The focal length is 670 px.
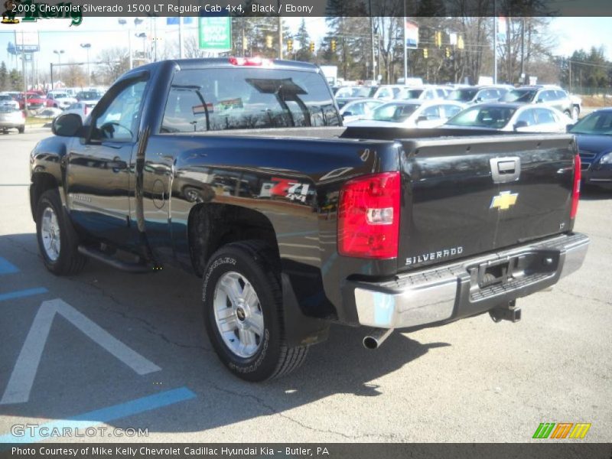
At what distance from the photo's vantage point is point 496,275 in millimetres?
3988

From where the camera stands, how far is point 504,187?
3.98 meters

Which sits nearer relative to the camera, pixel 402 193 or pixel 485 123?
pixel 402 193

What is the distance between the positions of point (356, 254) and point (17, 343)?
9.57 ft

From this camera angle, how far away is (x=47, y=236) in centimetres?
692

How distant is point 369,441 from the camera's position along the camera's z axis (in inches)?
139

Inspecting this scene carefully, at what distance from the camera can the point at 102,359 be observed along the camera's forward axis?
4.64 meters

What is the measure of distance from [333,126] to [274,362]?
2.65 metres

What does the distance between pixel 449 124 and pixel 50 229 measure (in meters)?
10.4

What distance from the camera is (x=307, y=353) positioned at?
4.50 metres

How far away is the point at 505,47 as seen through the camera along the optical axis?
235 feet

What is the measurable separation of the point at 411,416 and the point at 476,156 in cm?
151

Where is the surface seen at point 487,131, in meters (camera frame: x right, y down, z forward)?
(1.36, -0.74, 5.05)

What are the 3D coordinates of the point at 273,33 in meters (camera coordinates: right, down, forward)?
(-3.10, -18.71, 64.31)

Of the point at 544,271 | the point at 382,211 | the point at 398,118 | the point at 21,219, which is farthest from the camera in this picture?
the point at 398,118

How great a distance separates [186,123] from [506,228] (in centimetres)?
247

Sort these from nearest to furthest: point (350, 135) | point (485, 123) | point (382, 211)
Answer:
point (382, 211), point (350, 135), point (485, 123)

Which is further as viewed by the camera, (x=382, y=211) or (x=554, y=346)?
(x=554, y=346)

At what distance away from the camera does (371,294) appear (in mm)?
3387

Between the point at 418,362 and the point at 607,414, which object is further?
the point at 418,362

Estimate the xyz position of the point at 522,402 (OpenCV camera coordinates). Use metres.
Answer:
(1.27, 1.01, 3.96)

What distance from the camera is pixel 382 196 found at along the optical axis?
11.1 ft

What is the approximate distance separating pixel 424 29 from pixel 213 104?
75.8m
